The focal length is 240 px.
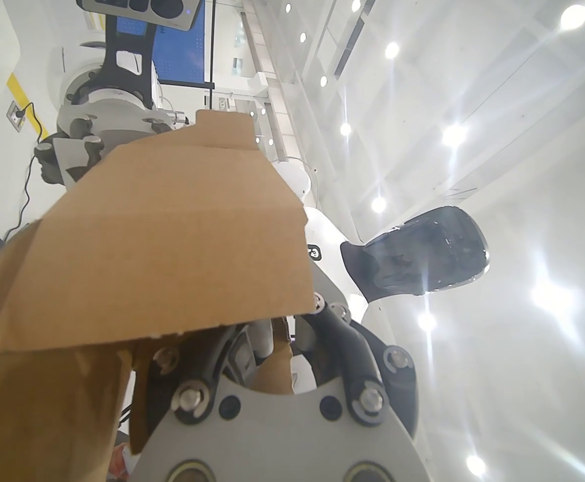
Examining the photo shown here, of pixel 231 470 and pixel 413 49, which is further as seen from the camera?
pixel 413 49

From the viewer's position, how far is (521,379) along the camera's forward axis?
2.949m

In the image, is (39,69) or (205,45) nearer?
(39,69)

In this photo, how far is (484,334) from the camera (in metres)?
3.310

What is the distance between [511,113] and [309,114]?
3866 millimetres

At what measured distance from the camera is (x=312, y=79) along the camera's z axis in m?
5.523

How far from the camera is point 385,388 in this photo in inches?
2.66

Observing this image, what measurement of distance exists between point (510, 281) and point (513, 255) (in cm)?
35.3

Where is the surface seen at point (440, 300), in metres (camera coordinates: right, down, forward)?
(2.327, 0.942, 3.733)

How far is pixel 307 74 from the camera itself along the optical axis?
558.2cm

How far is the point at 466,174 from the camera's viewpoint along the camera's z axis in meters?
3.570

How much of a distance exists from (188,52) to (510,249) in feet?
15.735

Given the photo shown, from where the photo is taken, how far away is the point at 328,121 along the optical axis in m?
5.317

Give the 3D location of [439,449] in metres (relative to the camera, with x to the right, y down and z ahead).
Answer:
(2.420, 3.408, 3.668)

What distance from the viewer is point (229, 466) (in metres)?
0.047

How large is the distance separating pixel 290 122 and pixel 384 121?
2732 millimetres

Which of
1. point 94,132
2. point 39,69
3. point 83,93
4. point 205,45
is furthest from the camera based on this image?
point 205,45
